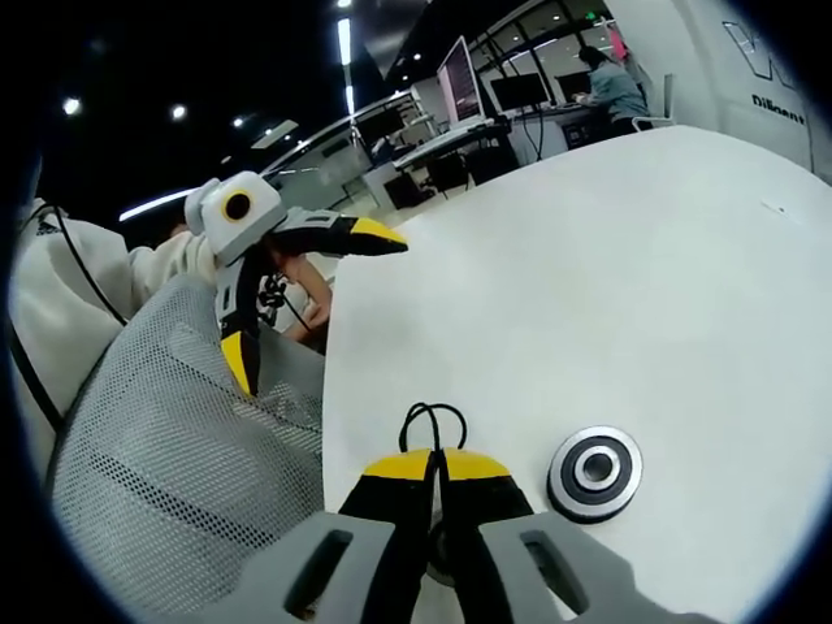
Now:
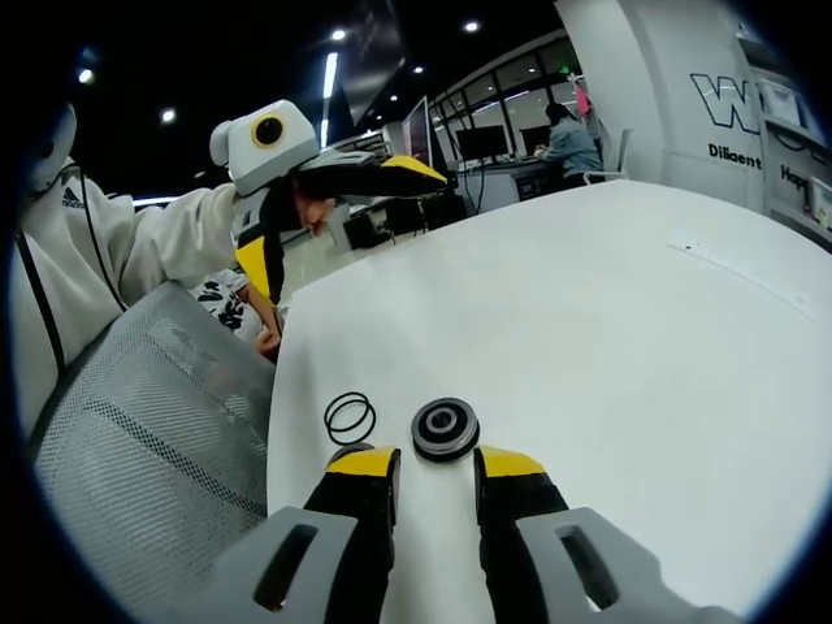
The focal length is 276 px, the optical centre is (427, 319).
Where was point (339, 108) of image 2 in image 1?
[364, 70]
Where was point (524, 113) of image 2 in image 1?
[556, 61]
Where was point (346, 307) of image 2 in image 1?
[408, 274]
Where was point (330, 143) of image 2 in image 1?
[358, 109]
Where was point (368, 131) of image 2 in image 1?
[396, 92]
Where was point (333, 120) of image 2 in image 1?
[358, 84]
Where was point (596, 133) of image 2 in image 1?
[637, 78]
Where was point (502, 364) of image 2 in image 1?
[647, 358]
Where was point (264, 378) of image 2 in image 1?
[312, 373]
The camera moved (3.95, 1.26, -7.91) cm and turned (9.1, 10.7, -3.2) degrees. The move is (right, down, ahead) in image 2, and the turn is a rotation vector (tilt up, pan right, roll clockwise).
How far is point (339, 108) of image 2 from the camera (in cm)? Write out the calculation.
Match in image 1: (364, 70)
Lens distortion: too large to triangulate
Depth ~ 331.2 cm
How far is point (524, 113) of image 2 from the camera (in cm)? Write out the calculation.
Match in image 1: (556, 61)
Lens distortion: too large to triangulate
Depth ~ 298.1 cm
